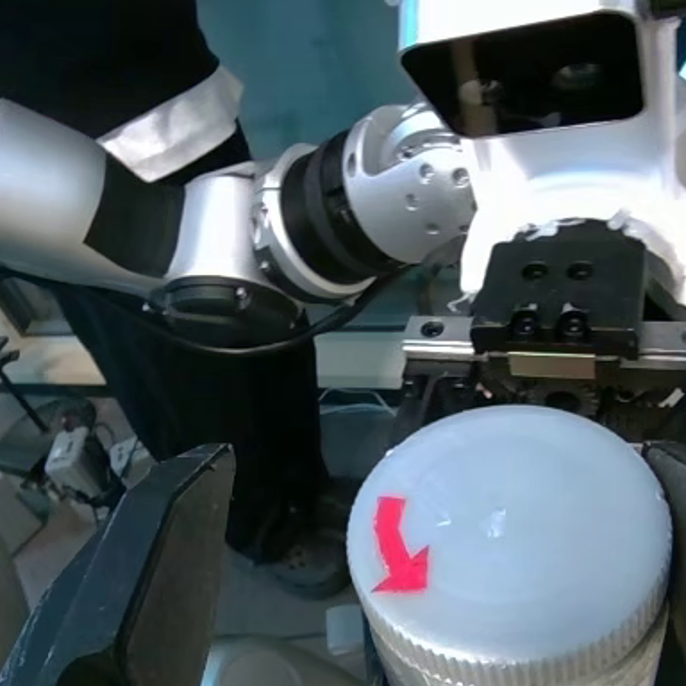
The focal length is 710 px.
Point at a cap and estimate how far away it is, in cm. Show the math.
Location: (511, 535)
Edges: (349, 549), (669, 549)
Span in pixels = 669 - 349 = 320 px
Real span ≈ 4.7 cm
Depth = focal length · real span / span in pixels = 710 · 4.7 / 320 = 10.4 cm
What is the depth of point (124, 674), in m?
0.079
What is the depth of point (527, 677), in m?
0.093
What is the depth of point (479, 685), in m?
0.094
